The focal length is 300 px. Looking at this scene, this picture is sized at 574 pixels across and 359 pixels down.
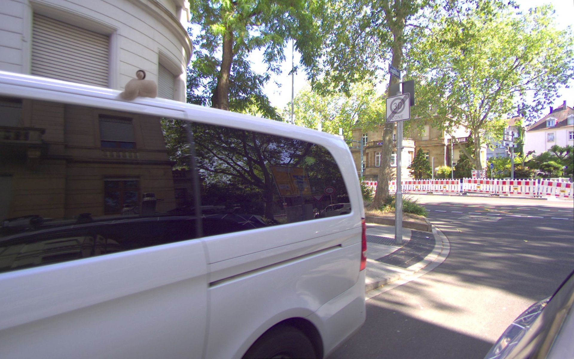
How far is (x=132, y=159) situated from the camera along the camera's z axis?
3.93ft

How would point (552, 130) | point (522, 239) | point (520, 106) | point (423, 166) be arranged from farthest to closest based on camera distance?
point (552, 130)
point (423, 166)
point (520, 106)
point (522, 239)

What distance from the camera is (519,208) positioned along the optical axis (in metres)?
13.5

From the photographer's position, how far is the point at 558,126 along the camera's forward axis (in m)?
60.3

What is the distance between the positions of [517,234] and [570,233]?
1267 mm

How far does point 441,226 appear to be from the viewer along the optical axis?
887 cm

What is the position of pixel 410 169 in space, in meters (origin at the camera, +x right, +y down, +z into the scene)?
(18.30, -0.89, 42.51)

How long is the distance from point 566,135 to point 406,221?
73696mm

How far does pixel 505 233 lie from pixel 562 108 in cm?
7653

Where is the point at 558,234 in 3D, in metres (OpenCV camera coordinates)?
(7.20, 1.46, 7.76)

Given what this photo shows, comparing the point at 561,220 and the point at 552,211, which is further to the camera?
the point at 552,211

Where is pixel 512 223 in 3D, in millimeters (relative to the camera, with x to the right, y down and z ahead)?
(7377, 1471, 9535)

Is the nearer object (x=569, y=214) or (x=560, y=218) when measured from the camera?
(x=560, y=218)

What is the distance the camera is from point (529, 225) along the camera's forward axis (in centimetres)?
919

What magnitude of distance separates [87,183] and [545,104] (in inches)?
1550

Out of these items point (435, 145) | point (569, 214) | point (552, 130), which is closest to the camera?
point (569, 214)

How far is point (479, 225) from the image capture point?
9486 mm

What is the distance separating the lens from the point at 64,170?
1009 millimetres

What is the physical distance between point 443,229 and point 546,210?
7718mm

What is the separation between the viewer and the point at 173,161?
4.27 ft

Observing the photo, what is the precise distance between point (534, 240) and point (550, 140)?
73.9m

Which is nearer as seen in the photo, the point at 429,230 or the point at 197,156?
the point at 197,156

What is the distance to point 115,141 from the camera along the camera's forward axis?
1.15 m
